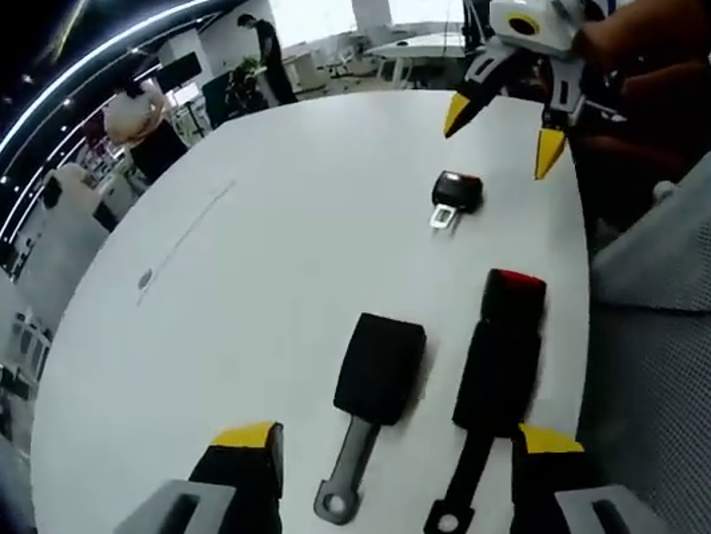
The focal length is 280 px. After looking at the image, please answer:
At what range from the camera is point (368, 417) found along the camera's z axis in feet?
0.552

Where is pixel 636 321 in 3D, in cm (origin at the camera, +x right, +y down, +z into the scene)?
(22.4, 3.9, 13.9)

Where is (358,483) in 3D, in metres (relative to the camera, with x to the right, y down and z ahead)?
(-0.004, 0.149, 0.154)

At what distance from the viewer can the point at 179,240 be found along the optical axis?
420 mm

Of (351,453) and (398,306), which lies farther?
(398,306)

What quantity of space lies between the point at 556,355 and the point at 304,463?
21.3cm

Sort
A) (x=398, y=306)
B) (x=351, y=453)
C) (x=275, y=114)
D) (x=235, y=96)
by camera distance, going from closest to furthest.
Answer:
(x=351, y=453), (x=398, y=306), (x=275, y=114), (x=235, y=96)

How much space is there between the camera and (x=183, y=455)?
19.2 centimetres

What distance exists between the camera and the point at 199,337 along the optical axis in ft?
0.903

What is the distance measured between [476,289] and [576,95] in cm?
21.1

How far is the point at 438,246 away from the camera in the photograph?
0.268 meters

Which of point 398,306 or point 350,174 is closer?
point 398,306

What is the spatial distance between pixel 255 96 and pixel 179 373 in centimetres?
271.6

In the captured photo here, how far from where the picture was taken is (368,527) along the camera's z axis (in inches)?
5.19

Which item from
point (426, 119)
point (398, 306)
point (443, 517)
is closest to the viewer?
point (443, 517)

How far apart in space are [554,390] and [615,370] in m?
0.064

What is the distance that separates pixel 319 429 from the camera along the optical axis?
188 millimetres

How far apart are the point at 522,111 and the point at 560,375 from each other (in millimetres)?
542

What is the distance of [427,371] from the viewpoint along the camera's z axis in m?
0.195

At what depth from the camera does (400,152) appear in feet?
1.313

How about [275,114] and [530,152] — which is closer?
[530,152]

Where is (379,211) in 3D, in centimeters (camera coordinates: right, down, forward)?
(2.7, -6.4, 32.1)

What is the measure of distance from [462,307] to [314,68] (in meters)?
4.174
